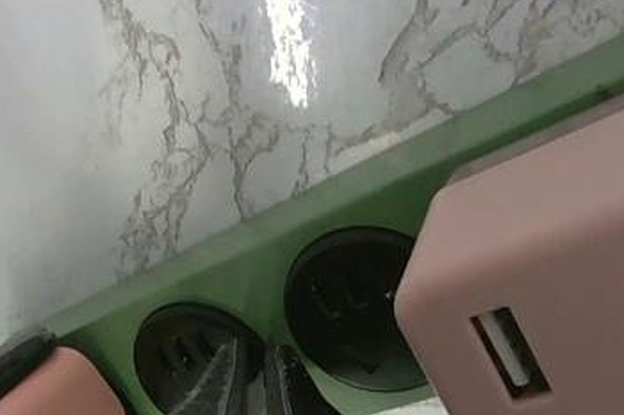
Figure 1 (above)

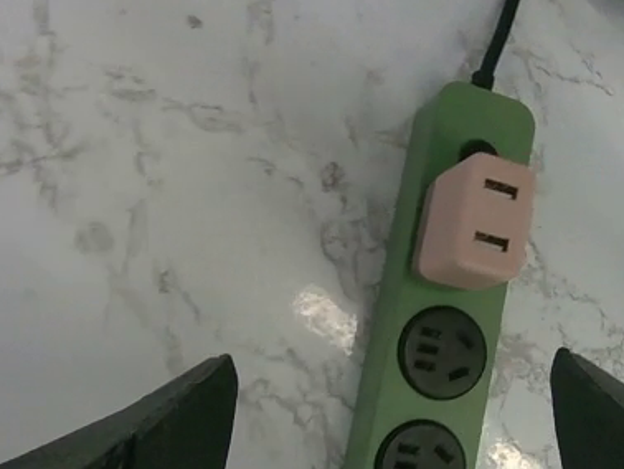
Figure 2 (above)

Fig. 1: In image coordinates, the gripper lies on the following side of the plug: left.
